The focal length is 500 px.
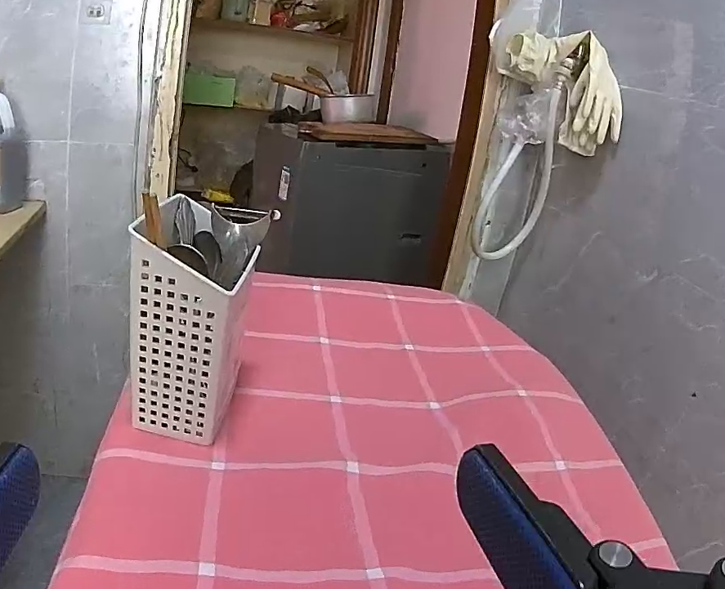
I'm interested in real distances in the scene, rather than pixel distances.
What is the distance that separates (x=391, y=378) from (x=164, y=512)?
0.959 feet

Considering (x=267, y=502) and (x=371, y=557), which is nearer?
(x=371, y=557)

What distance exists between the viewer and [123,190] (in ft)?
2.881

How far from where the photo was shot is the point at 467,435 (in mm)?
452

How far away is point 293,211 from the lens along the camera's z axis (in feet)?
4.585

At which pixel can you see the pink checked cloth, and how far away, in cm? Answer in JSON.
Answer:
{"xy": [338, 552], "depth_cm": 29.4}

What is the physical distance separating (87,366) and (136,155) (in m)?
0.491

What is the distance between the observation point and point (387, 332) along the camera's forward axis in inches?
24.11

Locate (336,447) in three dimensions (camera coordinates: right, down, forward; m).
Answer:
(-0.019, 0.126, 0.406)

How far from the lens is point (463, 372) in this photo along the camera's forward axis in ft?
1.840

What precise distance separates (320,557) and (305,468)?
0.090 metres

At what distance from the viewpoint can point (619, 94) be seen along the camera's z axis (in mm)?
864

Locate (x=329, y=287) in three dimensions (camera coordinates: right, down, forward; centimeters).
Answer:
(-4.3, -1.0, 67.0)

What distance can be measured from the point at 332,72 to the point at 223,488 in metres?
2.064

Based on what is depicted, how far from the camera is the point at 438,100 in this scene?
163.9 cm

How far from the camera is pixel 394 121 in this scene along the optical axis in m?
1.998

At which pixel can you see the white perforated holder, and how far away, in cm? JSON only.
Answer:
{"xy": [185, 345], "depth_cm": 33.4}

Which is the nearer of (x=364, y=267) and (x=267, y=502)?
(x=267, y=502)

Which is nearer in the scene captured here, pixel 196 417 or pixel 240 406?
pixel 196 417
